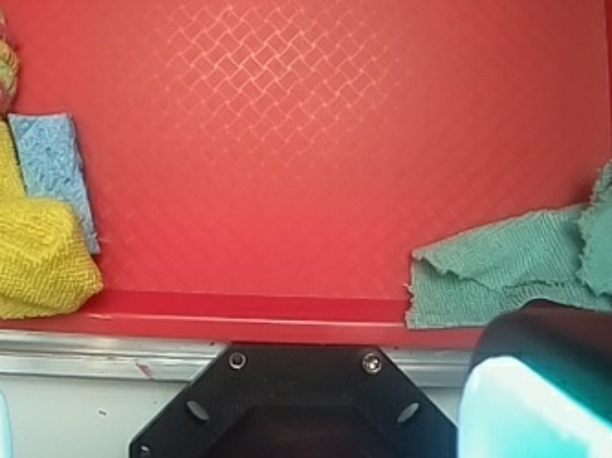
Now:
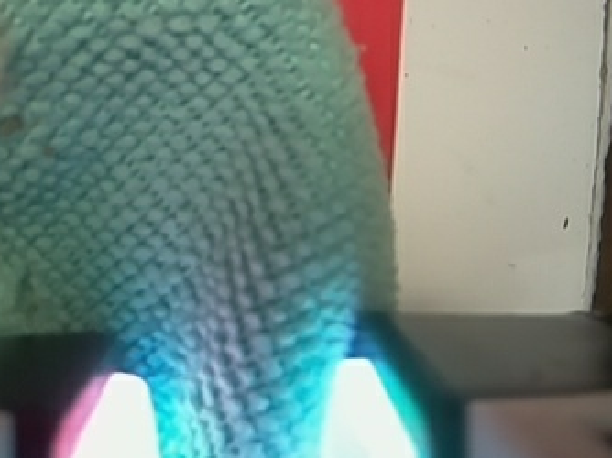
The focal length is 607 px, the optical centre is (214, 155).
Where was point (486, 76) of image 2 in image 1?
out of view
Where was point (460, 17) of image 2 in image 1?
out of view
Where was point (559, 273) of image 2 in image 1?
out of view
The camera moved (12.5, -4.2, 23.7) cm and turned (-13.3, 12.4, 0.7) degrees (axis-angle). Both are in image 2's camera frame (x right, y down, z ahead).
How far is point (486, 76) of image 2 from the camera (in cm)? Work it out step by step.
Same point in image 1: out of view, so can't triangulate
Depth ≈ 9.4 cm
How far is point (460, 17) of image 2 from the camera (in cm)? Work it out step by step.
Same point in image 1: out of view, so can't triangulate
Depth ≈ 9.2 cm
